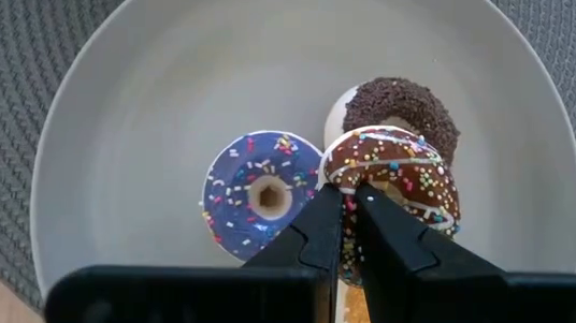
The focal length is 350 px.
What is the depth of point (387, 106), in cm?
12.4
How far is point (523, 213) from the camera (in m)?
0.135
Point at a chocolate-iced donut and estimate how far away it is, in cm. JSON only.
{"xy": [380, 156], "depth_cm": 10.3}
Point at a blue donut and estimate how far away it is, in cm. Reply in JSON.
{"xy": [261, 181], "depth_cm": 12.3}
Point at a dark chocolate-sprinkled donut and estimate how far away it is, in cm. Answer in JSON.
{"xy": [390, 98], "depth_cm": 12.4}
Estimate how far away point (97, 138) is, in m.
0.129
